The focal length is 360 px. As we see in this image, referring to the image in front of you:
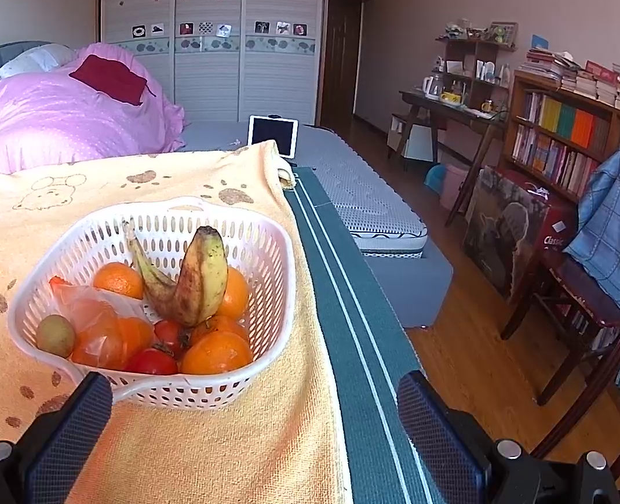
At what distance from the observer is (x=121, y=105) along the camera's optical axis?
1298mm

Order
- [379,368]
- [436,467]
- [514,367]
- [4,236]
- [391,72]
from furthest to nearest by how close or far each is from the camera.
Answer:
[391,72]
[514,367]
[4,236]
[379,368]
[436,467]

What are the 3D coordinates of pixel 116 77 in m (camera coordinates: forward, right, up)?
(1.577, -1.009, 0.986)

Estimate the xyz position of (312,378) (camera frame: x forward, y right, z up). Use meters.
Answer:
(0.230, 0.003, -0.084)

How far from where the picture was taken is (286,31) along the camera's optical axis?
3.217 m

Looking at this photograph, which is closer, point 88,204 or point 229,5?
point 88,204

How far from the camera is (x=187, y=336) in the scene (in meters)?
0.224

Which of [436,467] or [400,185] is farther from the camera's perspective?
[400,185]

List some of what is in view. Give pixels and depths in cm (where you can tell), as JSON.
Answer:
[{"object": "clear bag", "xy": [87, 316]}, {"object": "spotted banana", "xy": [197, 279], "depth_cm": 19.1}, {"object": "tablet", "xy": [273, 135]}, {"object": "pink quilt", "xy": [53, 122], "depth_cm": 88.7}, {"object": "small green fruit", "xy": [55, 335], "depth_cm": 15.9}]

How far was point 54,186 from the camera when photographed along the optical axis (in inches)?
16.75

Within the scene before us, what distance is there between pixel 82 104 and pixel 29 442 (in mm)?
1423

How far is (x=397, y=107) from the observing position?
12.493 ft

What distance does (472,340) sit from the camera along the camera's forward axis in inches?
52.81

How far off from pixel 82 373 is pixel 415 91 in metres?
3.206

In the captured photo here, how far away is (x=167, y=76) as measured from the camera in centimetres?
321.7

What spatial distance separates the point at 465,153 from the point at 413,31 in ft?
5.535

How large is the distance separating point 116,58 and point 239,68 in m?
1.811

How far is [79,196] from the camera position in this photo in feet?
1.347
